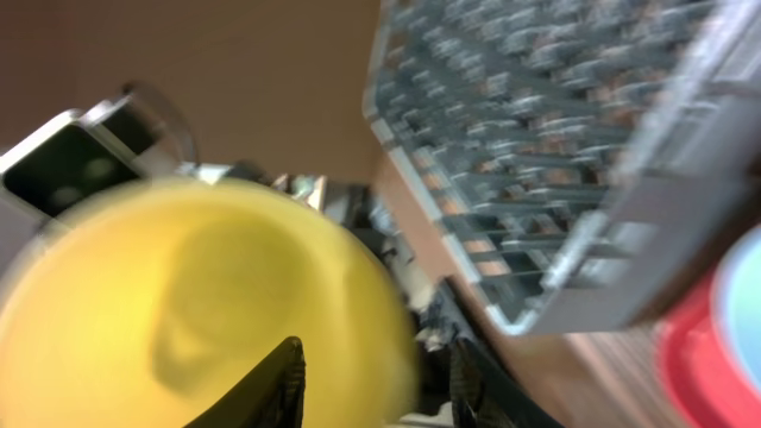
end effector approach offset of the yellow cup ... 3 centimeters
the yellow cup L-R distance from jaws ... left by 9 centimeters
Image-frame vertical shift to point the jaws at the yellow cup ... down
